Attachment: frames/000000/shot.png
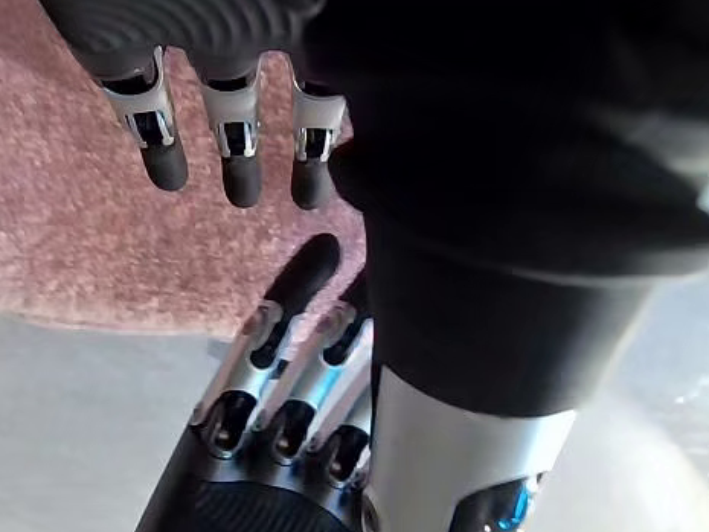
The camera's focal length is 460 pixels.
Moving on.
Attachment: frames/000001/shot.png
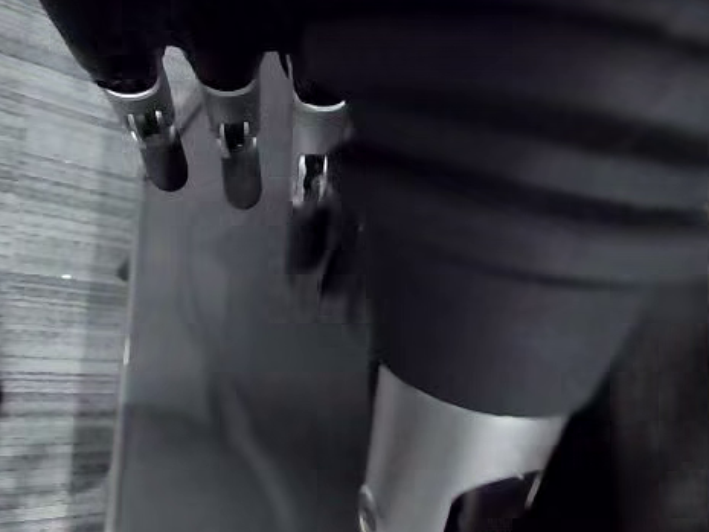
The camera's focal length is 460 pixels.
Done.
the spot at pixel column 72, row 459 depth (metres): 0.557
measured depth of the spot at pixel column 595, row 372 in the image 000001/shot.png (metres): 0.063
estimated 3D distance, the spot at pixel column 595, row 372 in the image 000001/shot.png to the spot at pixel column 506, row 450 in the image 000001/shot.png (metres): 0.017
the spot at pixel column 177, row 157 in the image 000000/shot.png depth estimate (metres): 0.186
